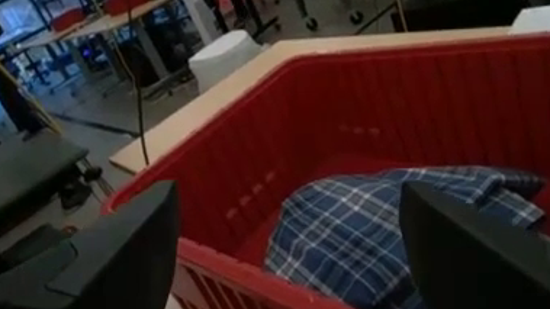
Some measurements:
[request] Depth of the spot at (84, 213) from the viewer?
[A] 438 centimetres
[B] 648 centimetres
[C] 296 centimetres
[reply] C
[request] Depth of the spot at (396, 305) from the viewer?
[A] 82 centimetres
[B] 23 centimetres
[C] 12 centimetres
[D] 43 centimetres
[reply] D
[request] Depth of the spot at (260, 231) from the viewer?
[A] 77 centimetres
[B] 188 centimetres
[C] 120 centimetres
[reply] A
